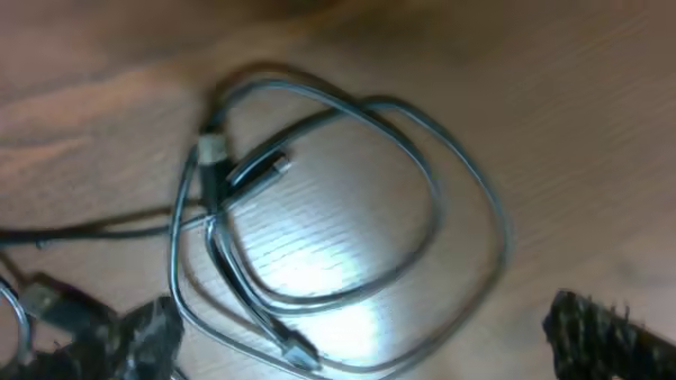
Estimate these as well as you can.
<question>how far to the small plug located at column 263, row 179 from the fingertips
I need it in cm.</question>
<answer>10.5 cm</answer>
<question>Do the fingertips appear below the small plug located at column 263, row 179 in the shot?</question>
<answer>yes</answer>
